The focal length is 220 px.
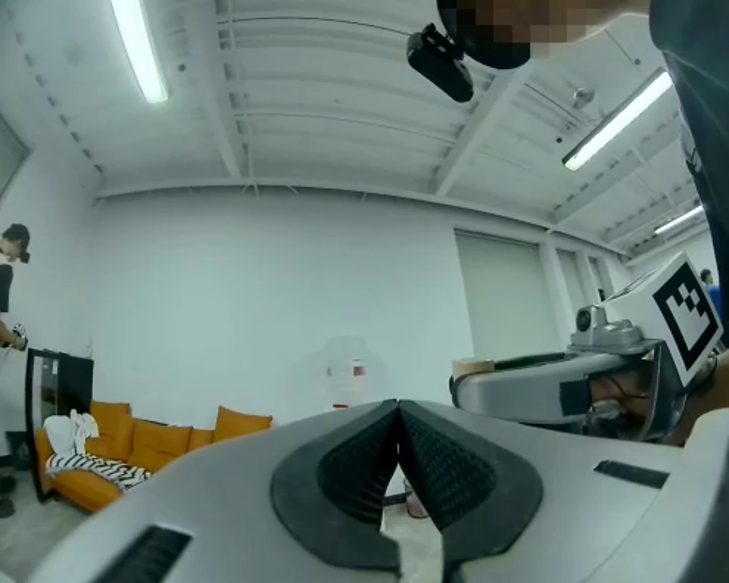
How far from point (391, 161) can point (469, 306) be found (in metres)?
1.751

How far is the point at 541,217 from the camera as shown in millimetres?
2499

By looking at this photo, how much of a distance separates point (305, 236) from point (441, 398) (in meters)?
1.937

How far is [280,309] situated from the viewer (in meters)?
1.836

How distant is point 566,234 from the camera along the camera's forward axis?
2.799 m

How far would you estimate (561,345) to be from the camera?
2318mm

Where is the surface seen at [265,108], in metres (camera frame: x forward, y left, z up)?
(1.502, 0.854, 1.500)

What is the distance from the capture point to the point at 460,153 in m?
1.732

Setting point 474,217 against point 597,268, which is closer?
point 474,217

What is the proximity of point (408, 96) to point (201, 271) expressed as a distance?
2293mm

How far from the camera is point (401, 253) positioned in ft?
7.109

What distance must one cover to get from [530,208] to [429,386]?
2.766 meters

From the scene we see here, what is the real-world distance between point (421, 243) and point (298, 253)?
1229 millimetres

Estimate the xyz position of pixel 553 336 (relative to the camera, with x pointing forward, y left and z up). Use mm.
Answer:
(2380, -2551, -616)

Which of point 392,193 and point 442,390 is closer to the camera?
point 442,390

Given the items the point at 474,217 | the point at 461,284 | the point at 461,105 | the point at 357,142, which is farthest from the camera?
the point at 474,217

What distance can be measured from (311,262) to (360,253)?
0.455m

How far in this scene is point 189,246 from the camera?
1.890 m

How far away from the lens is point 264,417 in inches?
58.59

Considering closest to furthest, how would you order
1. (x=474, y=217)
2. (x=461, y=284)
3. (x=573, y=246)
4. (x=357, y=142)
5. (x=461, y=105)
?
(x=461, y=105)
(x=357, y=142)
(x=461, y=284)
(x=474, y=217)
(x=573, y=246)

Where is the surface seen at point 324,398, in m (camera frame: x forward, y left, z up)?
(1.664, 0.327, -0.838)

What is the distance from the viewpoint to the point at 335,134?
1.794m

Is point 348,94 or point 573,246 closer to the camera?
point 348,94
